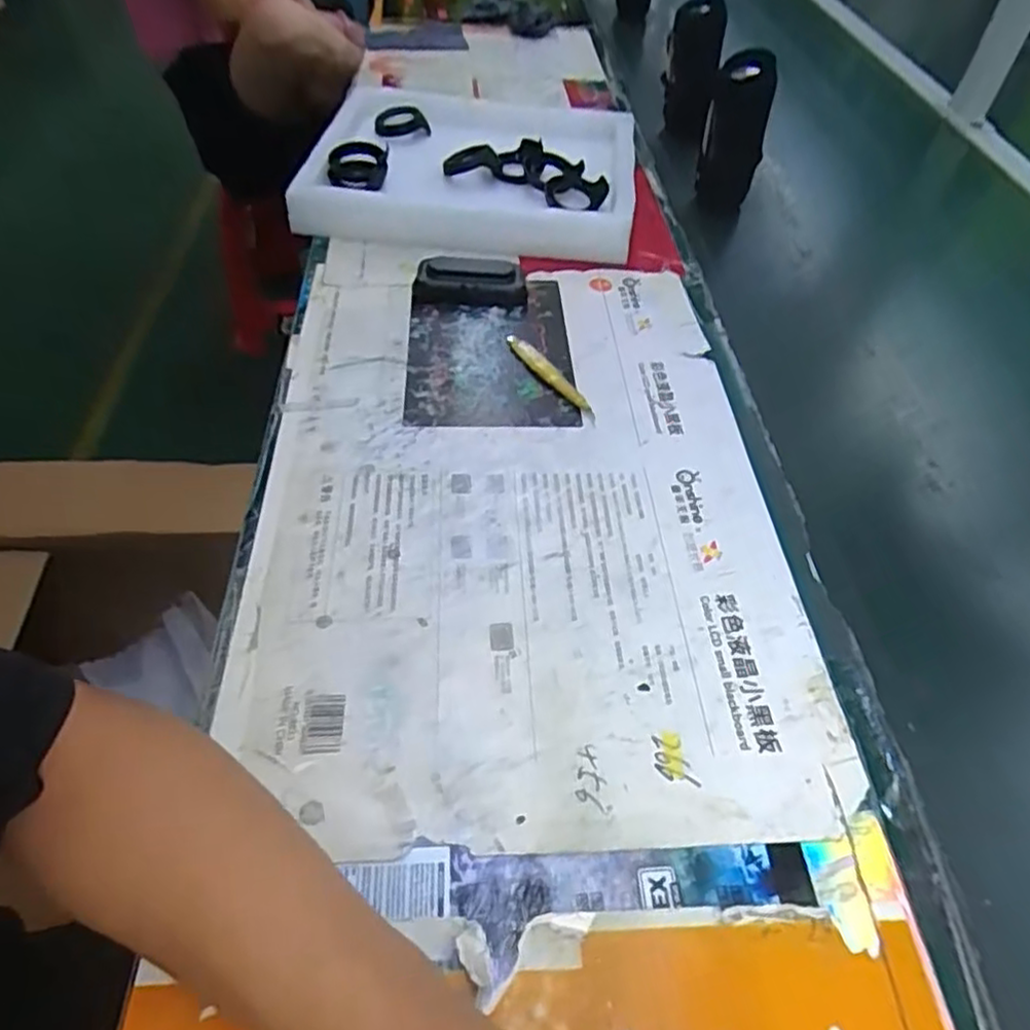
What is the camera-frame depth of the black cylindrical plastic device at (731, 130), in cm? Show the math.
Edge pixels: (755, 47), (718, 213)
Physical span across the line of sight ≈ 19.7 cm
Span in pixels = √((755 − 718)² + (213 − 47)²) = 170 px
Focal length ≈ 700 px
Depth = focal length × physical span ÷ span in pixels = 700 × 19.7 ÷ 170 = 81.1 cm
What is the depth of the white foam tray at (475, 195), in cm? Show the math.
Edge pixels: (293, 178), (635, 212)
Physical span across the line of sight ≈ 39.5 cm
Span in pixels = √((635 − 293)² + (212 − 178)²) = 344 px
Depth = focal length × physical span ÷ span in pixels = 700 × 39.5 ÷ 344 = 80.4 cm
